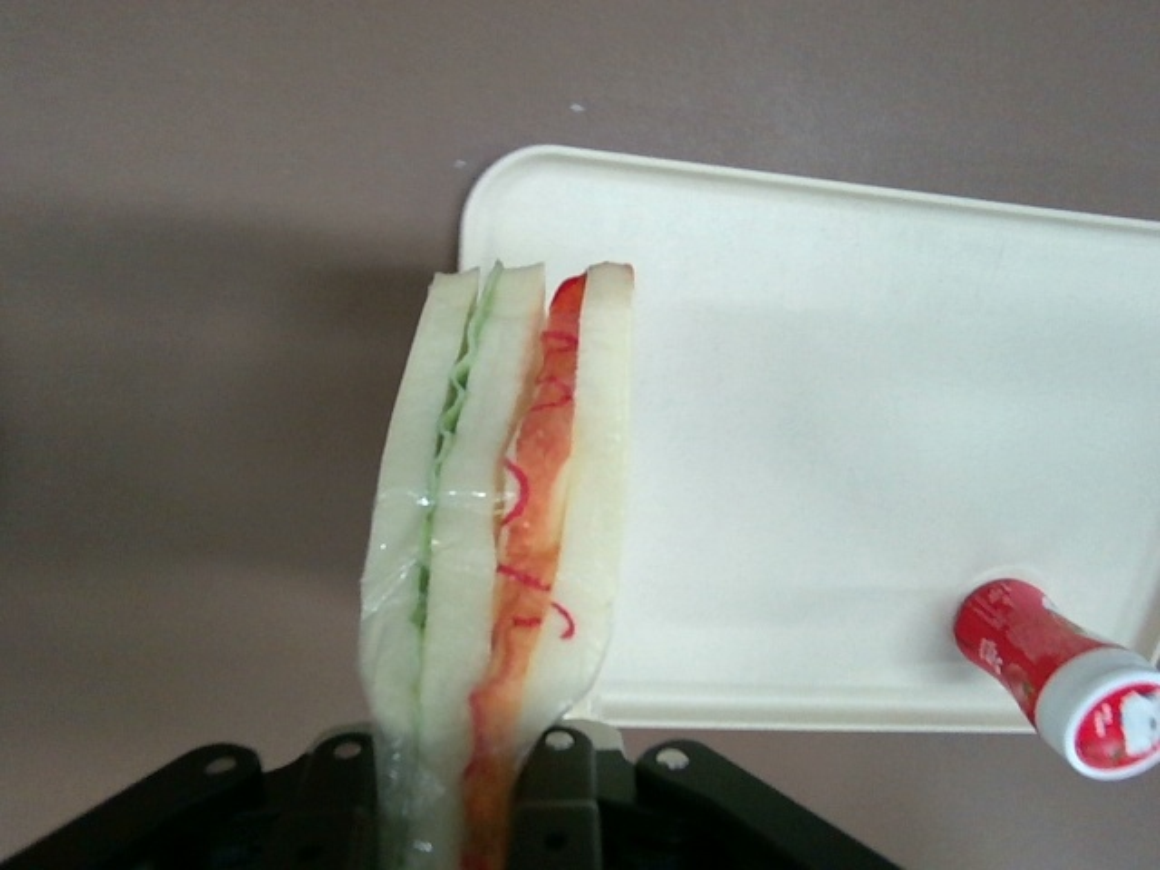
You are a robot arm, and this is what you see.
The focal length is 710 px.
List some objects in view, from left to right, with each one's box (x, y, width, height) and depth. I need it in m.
1. white tray: [460, 147, 700, 583]; 0.322 m
2. red bottle: [953, 578, 207, 201]; 0.284 m

